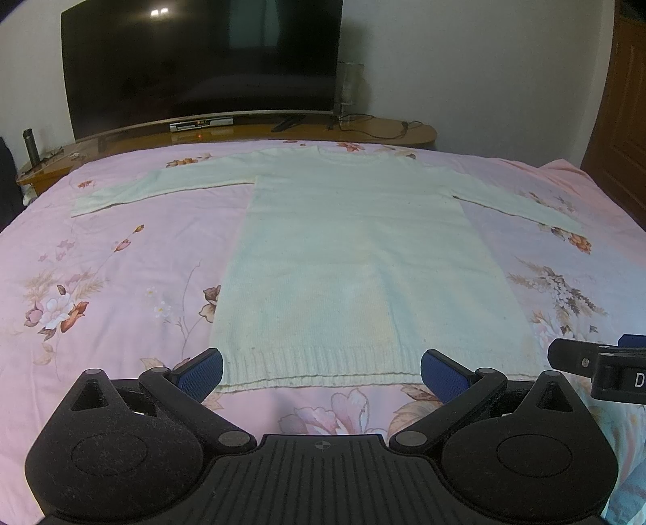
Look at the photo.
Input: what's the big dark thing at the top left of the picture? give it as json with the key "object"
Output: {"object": "tv"}
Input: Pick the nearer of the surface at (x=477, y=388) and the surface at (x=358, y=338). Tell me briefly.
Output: the surface at (x=477, y=388)
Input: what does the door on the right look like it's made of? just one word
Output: wood
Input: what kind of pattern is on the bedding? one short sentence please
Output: it has flowers and leaves printed on a pale pink background.
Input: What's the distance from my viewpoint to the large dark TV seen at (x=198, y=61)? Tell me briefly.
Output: I'd estimate 81.5 centimeters.
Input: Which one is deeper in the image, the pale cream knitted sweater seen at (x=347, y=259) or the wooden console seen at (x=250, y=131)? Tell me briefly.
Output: It's the wooden console.
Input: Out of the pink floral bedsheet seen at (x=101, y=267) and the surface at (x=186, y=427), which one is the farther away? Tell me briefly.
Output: The pink floral bedsheet seen at (x=101, y=267), it's more distant.
